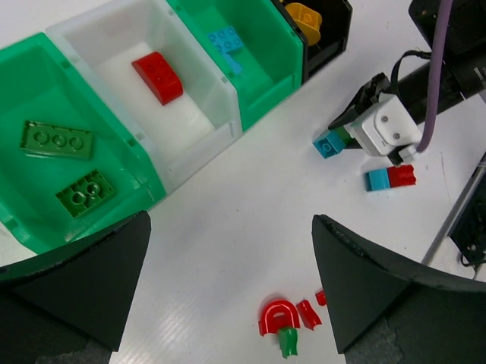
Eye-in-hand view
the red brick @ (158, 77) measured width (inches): 1.4
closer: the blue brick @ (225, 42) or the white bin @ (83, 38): white bin
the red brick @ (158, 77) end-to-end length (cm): 5.9
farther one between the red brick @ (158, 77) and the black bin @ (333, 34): black bin
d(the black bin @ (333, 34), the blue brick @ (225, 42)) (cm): 18.0
